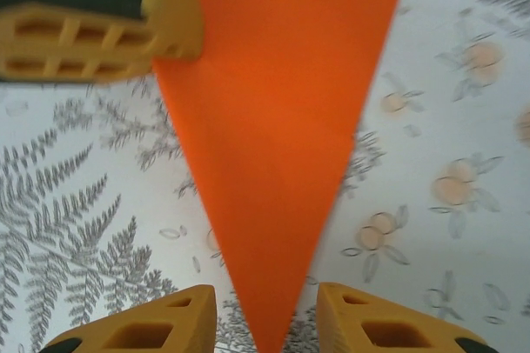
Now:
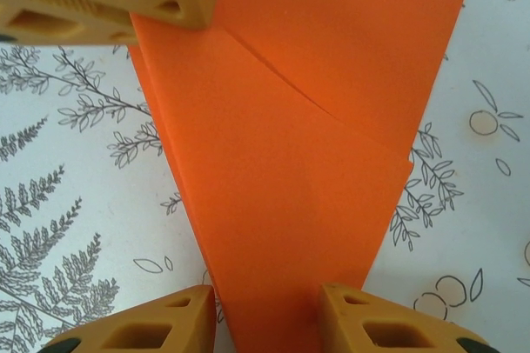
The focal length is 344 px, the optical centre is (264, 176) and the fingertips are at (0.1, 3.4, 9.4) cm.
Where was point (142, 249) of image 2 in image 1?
[164, 222]
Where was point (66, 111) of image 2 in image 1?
[105, 137]
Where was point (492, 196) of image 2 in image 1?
[405, 152]
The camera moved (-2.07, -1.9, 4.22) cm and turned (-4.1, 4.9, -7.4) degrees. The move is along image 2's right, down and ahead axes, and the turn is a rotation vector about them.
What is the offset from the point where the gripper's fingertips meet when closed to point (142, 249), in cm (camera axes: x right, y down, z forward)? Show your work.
Match in image 1: (164, 222)
Lens distortion: small
Without the rotation = (164, 222) rotated by (4.1, -4.9, 7.4) degrees = (128, 183)
Shift in y = 183 - 249 = -66 px
Pixels from centre = 183 - 176 = 7 px
Depth = (focal length * move down - pixels from centre * move ahead) / shift = (344 * (-1.9) - 7 * 4.22) / (-66) = (-653.6 - 29.54) / (-66) = -683.14 / (-66) = 10.4 cm
Right of the camera = (x - centre x) * depth / focal length = (142 - 264) * 10.4 / 344 = -3.7 cm
Down from the camera = (y - centre y) * depth / focal length = (249 - 176) * 10.4 / 344 = 2.2 cm
From the fingertips = (right, down, depth) - fingertips = (-3.7, 2.2, 10.4) - (0.1, 3.4, 9.4) = (-3.8, -1.2, 1.0) cm
Between the fingers? maybe
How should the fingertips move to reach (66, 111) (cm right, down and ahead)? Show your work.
Match in image 1: (105, 137)
Lens distortion: small
Without the rotation = (105, 137) rotated by (4.1, -4.9, 7.4) degrees = (74, 86)
Shift in y = 86 - 111 = -25 px
Pixels from centre = 86 - 176 = -90 px
Depth = (focal length * move down - pixels from centre * move ahead) / shift = (344 * (-1.9) - (-90) * 4.22) / (-25) = (-653.6 - (-379.8)) / (-25) = -273.8 / (-25) = 11.0 cm
Right of the camera = (x - centre x) * depth / focal length = (66 - 264) * 11.0 / 344 = -6.3 cm
Down from the camera = (y - centre y) * depth / focal length = (111 - 176) * 11.0 / 344 = -2.1 cm
From the fingertips = (right, down, depth) - fingertips = (-6.3, -2.1, 11.0) - (0.1, 3.4, 9.4) = (-6.4, -5.5, 1.6) cm
Between the fingers? no
